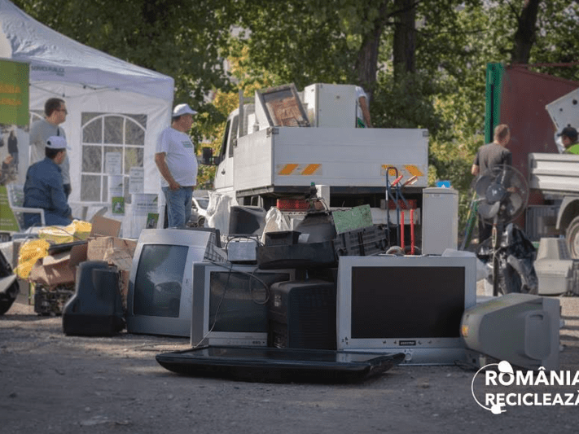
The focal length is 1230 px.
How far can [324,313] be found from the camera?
7.88 metres

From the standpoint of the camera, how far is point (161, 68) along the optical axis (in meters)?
24.5

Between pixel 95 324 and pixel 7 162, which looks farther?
pixel 7 162

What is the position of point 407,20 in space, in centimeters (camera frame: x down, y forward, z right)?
(-450, 2821, 271)

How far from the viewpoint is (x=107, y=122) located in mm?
18353

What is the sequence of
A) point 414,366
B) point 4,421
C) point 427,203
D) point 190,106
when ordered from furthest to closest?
point 190,106, point 427,203, point 414,366, point 4,421

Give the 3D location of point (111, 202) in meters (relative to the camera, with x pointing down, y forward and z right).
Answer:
(-0.20, 17.07, -2.48)

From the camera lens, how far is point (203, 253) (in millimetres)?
9420

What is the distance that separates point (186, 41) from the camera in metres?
26.4

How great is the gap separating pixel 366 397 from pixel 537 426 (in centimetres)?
112

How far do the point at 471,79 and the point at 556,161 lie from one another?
61.2ft

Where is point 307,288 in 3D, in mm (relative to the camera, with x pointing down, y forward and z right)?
(458, 7856, 115)

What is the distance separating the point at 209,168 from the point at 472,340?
799 inches

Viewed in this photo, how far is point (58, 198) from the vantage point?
12612 mm

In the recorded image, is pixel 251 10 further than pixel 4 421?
Yes

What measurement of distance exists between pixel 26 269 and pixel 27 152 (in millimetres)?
3761

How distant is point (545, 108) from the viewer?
2090cm

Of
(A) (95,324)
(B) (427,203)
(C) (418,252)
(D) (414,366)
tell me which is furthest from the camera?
(B) (427,203)

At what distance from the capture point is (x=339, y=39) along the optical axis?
28847mm

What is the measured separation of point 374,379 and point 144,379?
134 cm

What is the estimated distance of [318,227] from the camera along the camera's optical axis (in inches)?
333

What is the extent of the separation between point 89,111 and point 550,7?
64.5ft

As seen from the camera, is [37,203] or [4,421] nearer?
[4,421]
